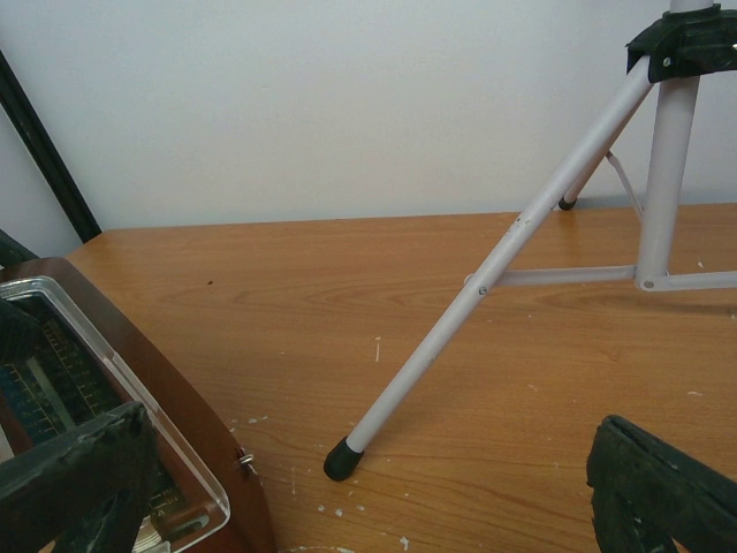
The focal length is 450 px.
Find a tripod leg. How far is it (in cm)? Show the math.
Location: (343, 457)
Endpoints: (330, 476), (646, 75)
Size in pixels = √((646 - 330)² + (476 - 75)²) = 511 px
Actual size ≈ 29.8 cm
Depth = focal length · actual size / size in pixels = 450 · 29.8 / 511 = 26.2 cm
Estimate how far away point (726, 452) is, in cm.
26.6
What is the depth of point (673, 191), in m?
0.28
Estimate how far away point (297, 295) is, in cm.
51.0
